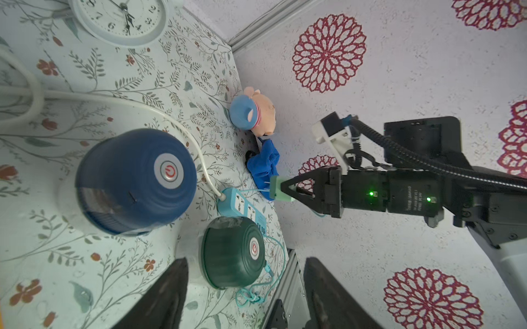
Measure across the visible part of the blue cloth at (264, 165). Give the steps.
True size ≈ 10.7 cm
Edge pixels: (253, 180), (277, 150)
Size in the image = sqrt((277 - 253)^2 + (180 - 150)^2) = 38 px
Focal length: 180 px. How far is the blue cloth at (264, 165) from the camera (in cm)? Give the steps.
Depth = focal length * true size / size in the image = 180 * 10.7 / 38 = 50.7 cm
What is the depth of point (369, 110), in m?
0.537
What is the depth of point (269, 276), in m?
0.465
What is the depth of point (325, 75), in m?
0.578
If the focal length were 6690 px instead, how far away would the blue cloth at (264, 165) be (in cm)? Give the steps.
Depth = focal length * true size / size in the image = 6690 * 10.7 / 38 = 1883.8 cm
